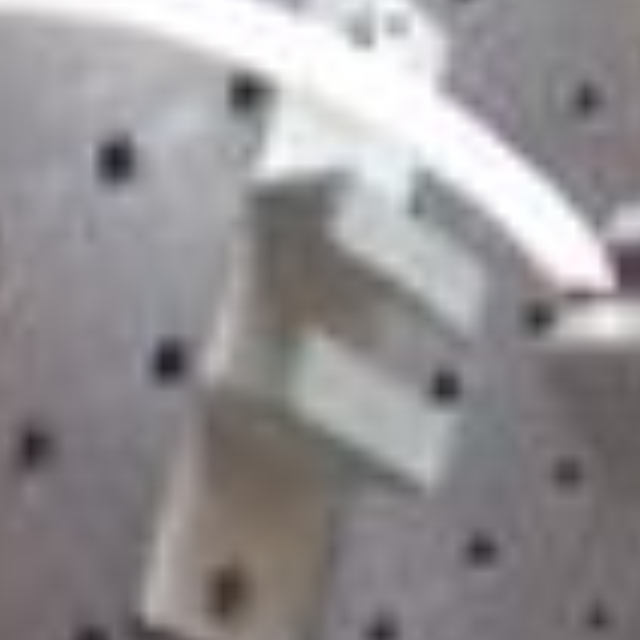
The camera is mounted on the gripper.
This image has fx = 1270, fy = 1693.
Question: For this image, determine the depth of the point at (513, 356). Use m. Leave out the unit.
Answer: 0.236

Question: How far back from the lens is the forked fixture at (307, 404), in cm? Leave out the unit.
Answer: 17.4

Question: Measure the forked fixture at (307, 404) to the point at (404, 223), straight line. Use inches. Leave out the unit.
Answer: 1.0

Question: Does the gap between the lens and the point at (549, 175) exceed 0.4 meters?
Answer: no

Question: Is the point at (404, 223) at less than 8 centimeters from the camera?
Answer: no

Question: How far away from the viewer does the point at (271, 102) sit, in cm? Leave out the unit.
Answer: 20.4

